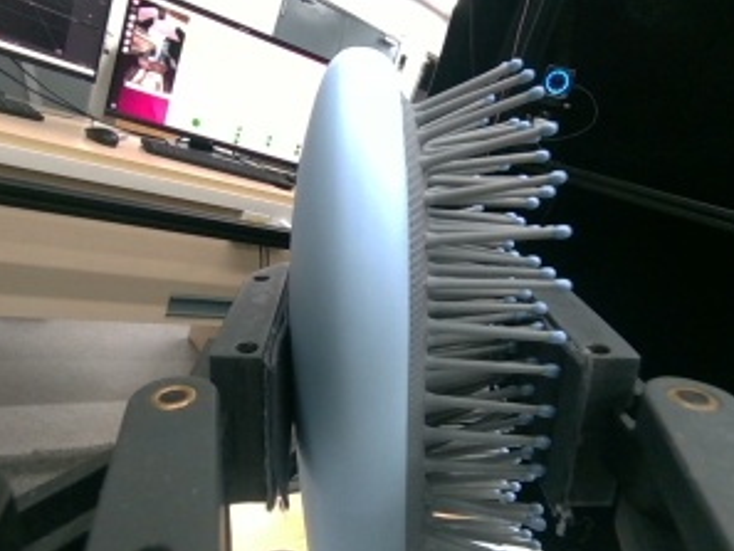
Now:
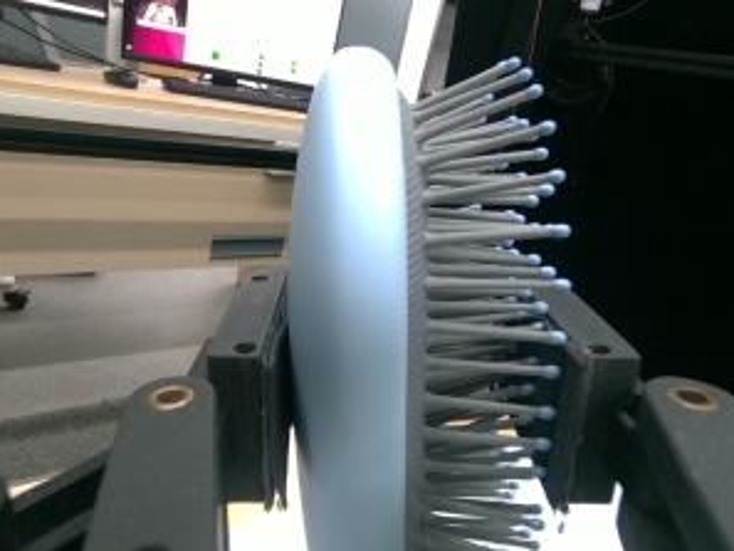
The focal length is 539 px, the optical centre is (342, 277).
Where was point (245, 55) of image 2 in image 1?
[224, 126]
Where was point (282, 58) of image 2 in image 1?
[259, 131]
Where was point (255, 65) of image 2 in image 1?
[233, 136]
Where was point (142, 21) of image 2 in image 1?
[129, 83]
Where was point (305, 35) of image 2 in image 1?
[282, 114]
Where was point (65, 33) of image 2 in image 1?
[53, 85]
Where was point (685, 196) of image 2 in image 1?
[613, 303]
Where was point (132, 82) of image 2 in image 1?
[112, 141]
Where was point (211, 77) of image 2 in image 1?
[189, 141]
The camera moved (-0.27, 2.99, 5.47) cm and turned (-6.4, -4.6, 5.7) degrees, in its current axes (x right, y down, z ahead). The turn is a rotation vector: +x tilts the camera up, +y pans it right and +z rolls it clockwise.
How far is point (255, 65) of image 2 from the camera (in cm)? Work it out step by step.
Same point in image 1: (233, 136)
Lens distortion: small
With the camera's turn undone = (233, 136) rotated by (6.4, 4.6, -5.7) degrees = (258, 82)
Parallax in y = 82 - 65 = 17 px
Pixels from centre = 82 - 277 = -195 px
Depth = (focal length * move down - pixels from centre * move ahead) / parallax = (539 * 2.99 - (-195) * 5.47) / 17 = (1611.61 - (-1066.65)) / 17 = 2678.26 / 17 = 157.5 cm
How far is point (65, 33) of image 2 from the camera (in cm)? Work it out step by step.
Same point in image 1: (53, 85)
Lens distortion: small
With the camera's turn undone = (53, 85) rotated by (6.4, 4.6, -5.7) degrees = (75, 52)
Parallax in y = 52 - 33 = 19 px
Pixels from centre = 52 - 277 = -225 px
Depth = (focal length * move down - pixels from centre * move ahead) / parallax = (539 * 2.99 - (-225) * 5.47) / 19 = (1611.61 - (-1230.75)) / 19 = 2842.36 / 19 = 149.6 cm
